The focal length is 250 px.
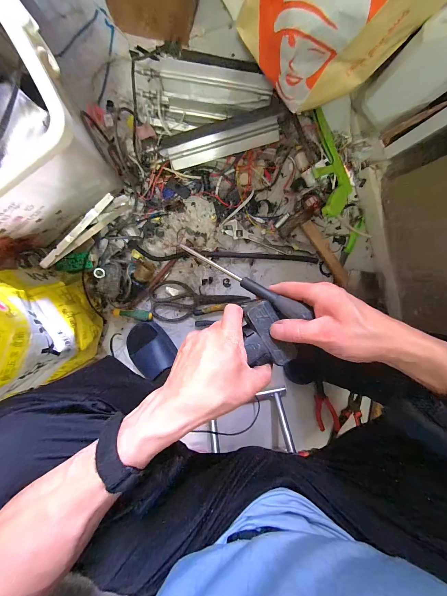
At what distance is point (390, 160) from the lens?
1.840ft

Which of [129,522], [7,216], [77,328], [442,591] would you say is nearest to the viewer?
[442,591]

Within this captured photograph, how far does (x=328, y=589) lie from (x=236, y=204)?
2.103 ft

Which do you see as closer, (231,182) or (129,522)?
(129,522)

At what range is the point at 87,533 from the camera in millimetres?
222

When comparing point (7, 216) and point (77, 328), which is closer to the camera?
point (7, 216)

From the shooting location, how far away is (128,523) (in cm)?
31.9

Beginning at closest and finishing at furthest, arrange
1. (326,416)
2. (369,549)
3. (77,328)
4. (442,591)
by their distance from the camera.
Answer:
(442,591) < (369,549) < (77,328) < (326,416)

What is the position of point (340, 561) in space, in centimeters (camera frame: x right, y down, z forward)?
(10.8, 24.3, 22.6)

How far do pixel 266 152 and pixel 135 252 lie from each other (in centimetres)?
41.2

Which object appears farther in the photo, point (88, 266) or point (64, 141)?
point (88, 266)

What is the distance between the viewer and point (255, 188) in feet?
2.049

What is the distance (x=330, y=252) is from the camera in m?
0.665

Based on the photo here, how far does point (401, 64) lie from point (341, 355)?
0.531 meters

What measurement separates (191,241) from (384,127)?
0.485 m

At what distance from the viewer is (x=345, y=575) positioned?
7.99 inches

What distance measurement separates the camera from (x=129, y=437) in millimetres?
224

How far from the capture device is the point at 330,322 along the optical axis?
9.57 inches

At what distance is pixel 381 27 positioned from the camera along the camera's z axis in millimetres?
358

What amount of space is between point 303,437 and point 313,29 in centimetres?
90.5

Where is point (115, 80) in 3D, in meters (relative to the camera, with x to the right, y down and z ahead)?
(-0.260, -0.524, 0.590)

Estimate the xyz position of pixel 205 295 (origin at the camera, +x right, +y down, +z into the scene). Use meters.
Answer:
(-0.050, -0.006, 0.675)

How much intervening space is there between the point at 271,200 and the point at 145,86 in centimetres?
40.8
